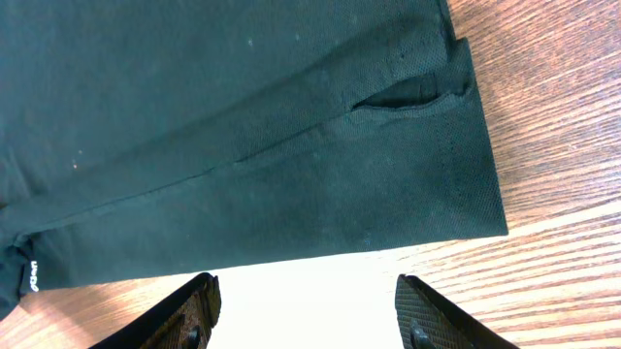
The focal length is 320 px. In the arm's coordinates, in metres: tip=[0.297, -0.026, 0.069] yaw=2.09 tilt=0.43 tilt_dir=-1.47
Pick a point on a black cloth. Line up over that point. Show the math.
Black cloth: pixel (240, 132)
Spot straight below the gripper: (367, 203)
Offset right in the image ≈ -0.079 m
Offset up in the image ≈ 0.033 m
Image right, in the arm's axes = (cos(yaw), sin(yaw)) = (cos(2.09), sin(2.09)) = (-0.496, 0.868)
Image up, in the arm's axes = (-sin(yaw), cos(yaw)) = (-0.868, -0.496)
Move = offset right × image right + offset up × image up = -0.079 × (-0.496, 0.868) + 0.033 × (-0.868, -0.496) = (0.011, -0.085) m
Target = tip + move = (0.297, -0.026) + (0.011, -0.085) = (0.308, -0.111) m
Length of the move = √(0.011² + (-0.085)²) = 0.086 m
Lined up to begin with (within 0.02 m)? 0.086 ≥ 0.02, so no
